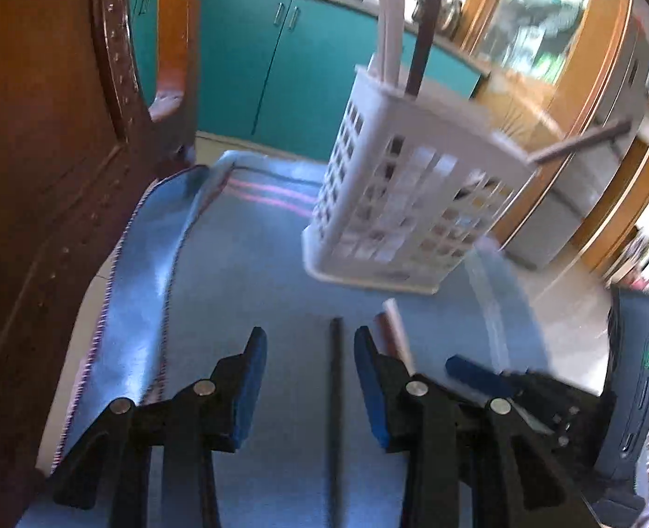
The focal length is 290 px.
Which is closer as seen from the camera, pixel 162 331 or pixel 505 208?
pixel 162 331

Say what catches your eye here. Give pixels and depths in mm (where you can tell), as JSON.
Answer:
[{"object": "brown wooden chair", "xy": [42, 150]}, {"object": "white stick", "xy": [391, 20]}, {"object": "white slotted utensil basket", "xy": [414, 187], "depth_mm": 173}, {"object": "black stick", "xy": [335, 429], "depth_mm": 153}]

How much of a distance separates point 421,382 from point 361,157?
12.5 cm

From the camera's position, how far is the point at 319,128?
1162mm

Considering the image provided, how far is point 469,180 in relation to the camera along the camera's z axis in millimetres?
169

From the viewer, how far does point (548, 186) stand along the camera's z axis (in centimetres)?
61.6

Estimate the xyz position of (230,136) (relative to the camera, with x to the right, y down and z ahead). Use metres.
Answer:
(-0.429, -0.589, 1.176)

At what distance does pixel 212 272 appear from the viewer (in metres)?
0.189

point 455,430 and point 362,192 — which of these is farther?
point 362,192

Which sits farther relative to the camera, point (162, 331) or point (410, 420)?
point (162, 331)

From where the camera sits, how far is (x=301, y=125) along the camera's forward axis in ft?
3.779

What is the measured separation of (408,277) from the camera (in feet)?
0.814

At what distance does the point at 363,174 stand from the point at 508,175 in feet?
0.354

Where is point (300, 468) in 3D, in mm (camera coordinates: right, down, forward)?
(-12, 115, 130)

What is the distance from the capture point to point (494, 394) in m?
0.160

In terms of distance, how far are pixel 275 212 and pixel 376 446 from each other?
0.212 m

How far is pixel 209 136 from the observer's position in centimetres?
115.9

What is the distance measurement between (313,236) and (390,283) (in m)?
0.080
